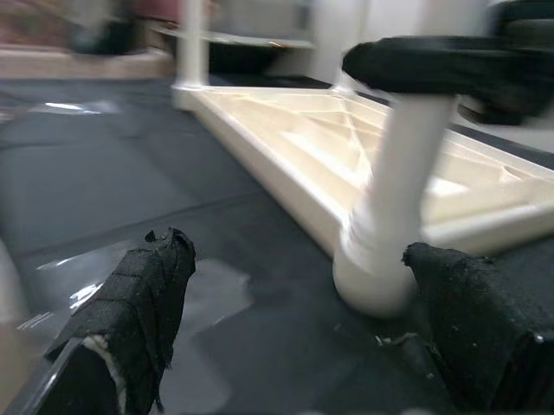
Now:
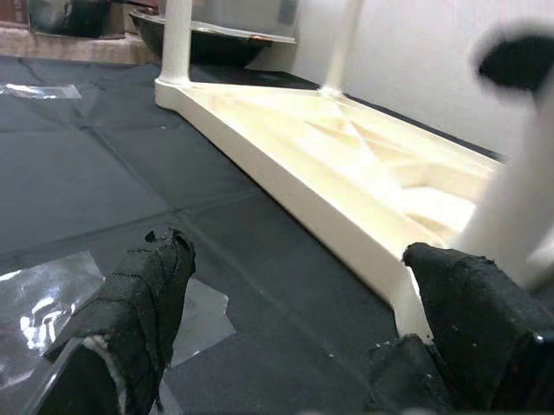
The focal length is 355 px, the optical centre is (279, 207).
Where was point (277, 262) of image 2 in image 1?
[291, 248]
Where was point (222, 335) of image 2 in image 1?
[241, 309]
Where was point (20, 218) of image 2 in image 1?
[65, 215]
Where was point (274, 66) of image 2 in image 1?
[293, 70]
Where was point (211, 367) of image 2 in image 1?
[231, 335]
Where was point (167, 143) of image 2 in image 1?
[190, 147]
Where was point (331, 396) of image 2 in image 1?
[337, 360]
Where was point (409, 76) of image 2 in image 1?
hidden
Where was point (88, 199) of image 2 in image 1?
[122, 198]
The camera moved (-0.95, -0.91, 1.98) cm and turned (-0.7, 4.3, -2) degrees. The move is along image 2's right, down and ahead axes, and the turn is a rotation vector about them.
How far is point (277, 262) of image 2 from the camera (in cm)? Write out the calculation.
In image 1: (291, 248)
Lens distortion: small
Without the rotation = (291, 248) rotated by (0.7, -4.3, 2) degrees = (263, 244)
Disparity in y = 244 - 262 = -18 px
Pixels from centre = 244 - 207 = 37 px
Depth = (focal length * move down - pixels from centre * move ahead) / disparity = (355 * (-0.91) - 37 * 1.98) / (-18) = (-323.05 - 73.26) / (-18) = -396.31 / (-18) = 22.0 cm
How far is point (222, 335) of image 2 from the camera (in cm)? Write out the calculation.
In image 1: (241, 309)
Lens distortion: small
Without the rotation = (241, 309) rotated by (0.7, -4.3, 2) degrees = (210, 304)
Disparity in y = 304 - 335 = -31 px
Pixels from centre = 304 - 207 = 97 px
Depth = (focal length * move down - pixels from centre * move ahead) / disparity = (355 * (-0.91) - 97 * 1.98) / (-31) = (-323.05 - 192.06) / (-31) = -515.11 / (-31) = 16.6 cm
